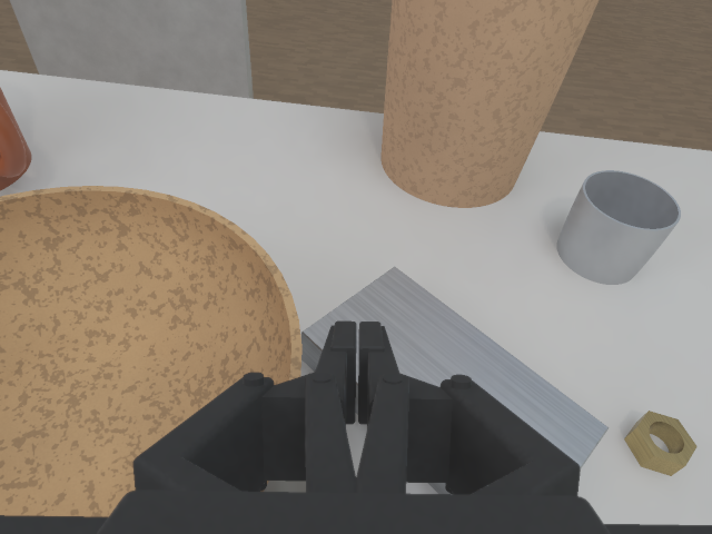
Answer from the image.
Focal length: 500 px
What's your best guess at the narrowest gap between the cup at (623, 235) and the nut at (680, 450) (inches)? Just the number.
3.0

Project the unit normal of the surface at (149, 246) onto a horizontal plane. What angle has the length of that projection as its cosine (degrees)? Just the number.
33

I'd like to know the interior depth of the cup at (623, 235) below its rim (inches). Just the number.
1.4

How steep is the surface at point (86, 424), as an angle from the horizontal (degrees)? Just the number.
0

